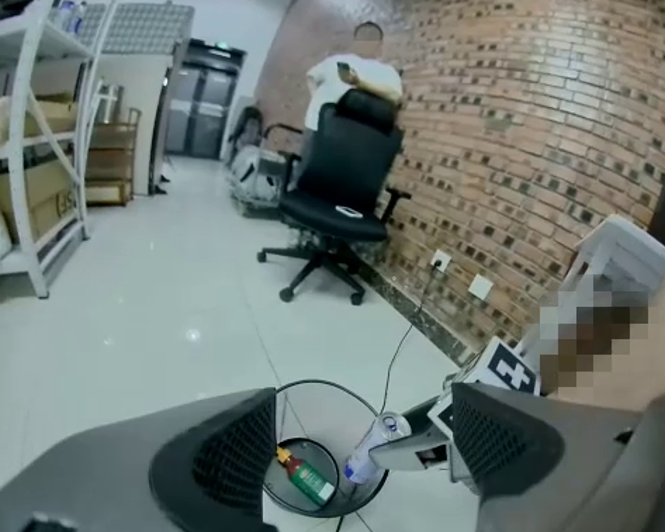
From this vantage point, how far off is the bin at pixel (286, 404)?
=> Maybe 574 mm.
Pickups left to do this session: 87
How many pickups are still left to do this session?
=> There are 87 pickups left to do this session.
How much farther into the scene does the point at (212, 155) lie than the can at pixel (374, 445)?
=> Close to 4875 mm.
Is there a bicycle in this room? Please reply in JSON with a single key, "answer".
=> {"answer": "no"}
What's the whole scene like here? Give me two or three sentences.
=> This is an indoor space with a glossy white tiled floor, a brick-patterned wall on the right and white metal shelving on the left. A person in a white top stands behind a black office chair, holding a dark object. In the foreground, gripper jaws frame a round container with a can and a green bottle in it.
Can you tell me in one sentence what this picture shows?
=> A gripper's two jaws reach toward a round container holding a can and a green bottle, in a room with a shiny white floor and a brick-patterned wall.
